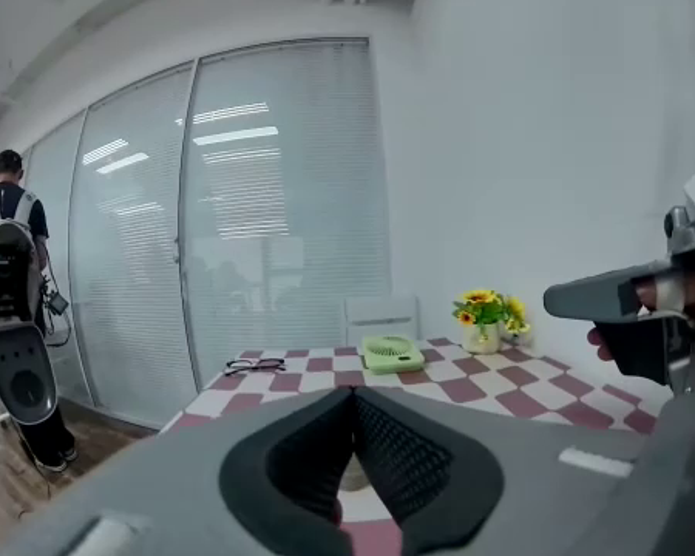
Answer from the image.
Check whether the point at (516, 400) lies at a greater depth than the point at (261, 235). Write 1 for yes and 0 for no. 0
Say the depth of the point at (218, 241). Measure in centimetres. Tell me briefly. Depth: 109.2 centimeters.
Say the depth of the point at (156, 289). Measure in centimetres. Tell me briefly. Around 108.9 centimeters.
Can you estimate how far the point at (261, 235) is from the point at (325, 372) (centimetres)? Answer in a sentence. That's roughly 81.4 centimeters.
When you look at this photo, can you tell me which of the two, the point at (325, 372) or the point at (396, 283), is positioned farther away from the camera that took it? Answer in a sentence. The more distant is the point at (396, 283).
